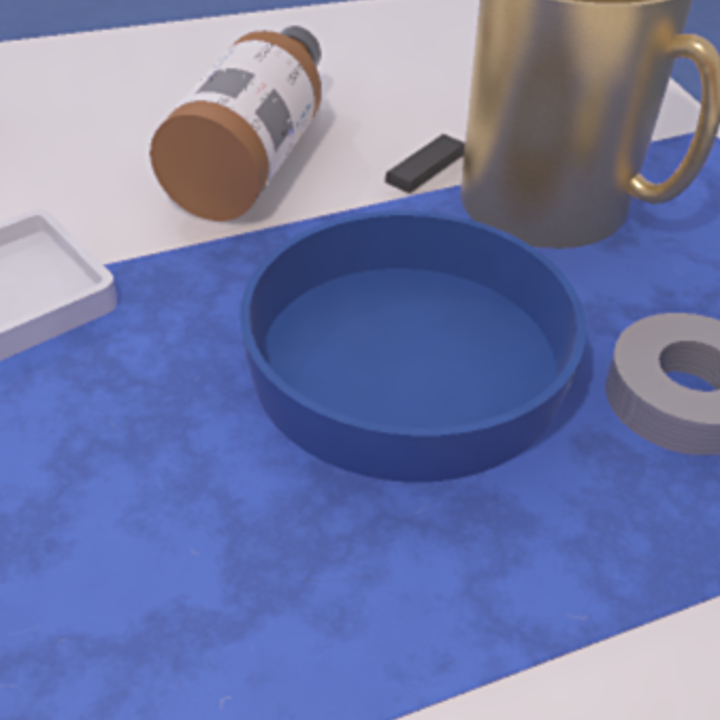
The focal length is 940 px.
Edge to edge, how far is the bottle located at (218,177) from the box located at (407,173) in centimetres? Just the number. 5.2
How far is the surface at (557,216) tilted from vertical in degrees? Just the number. 2
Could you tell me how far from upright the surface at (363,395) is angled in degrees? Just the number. 90
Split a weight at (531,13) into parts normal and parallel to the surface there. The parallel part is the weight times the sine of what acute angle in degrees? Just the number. 90
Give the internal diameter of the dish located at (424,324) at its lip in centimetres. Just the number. 14.1
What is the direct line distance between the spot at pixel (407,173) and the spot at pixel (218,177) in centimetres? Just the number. 11.0
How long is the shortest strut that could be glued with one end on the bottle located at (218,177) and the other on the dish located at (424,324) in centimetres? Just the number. 5.1
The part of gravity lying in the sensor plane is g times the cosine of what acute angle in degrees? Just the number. 43
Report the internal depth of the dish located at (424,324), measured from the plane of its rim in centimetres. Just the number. 2.9
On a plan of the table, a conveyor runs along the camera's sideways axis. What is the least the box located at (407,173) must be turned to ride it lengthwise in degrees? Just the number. 51
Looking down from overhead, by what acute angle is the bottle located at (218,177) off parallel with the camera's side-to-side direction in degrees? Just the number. 73
